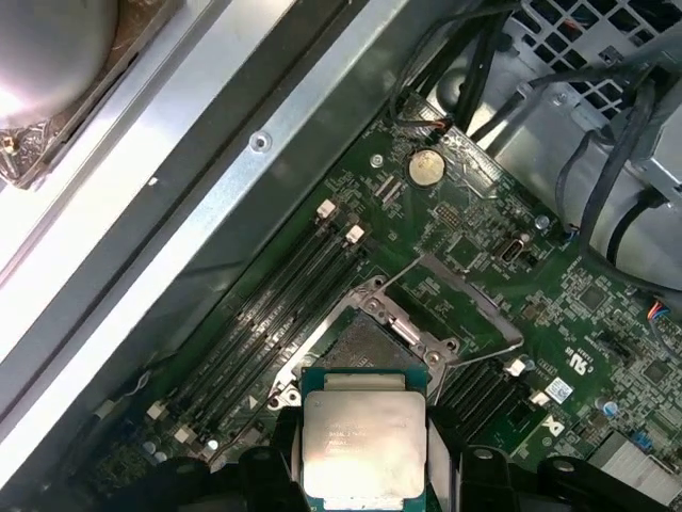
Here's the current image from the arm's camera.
Query: closer one? the spot at pixel (620, 187) / the spot at pixel (291, 448)
Result: The spot at pixel (291, 448) is closest.
Query: The open socket at (375, 346) — depth, in cm?
Result: 24.6 cm.
Query: Calculate the distance from the cpu at (362, 446) to the open socket at (375, 346). (in cm)
Result: Around 10.1 cm.
Query: Let me know the depth of the cpu at (362, 446). (in cm)
Result: Approximately 14.7 cm.
Query: Where along the depth axis is the spot at pixel (240, 192), counting from the camera, in cm?
Result: It's roughly 9.5 cm from the lens.
Query: The spot at pixel (91, 261) is how far from the camera, in cm?
Result: Roughly 9.5 cm from the viewpoint.
Query: How far does the spot at pixel (464, 477) sit from the spot at pixel (240, 192), in cm?
Result: Straight line: 8.6 cm.
Query: depth of the spot at pixel (464, 477)
(in cm)
Result: Around 10.1 cm.
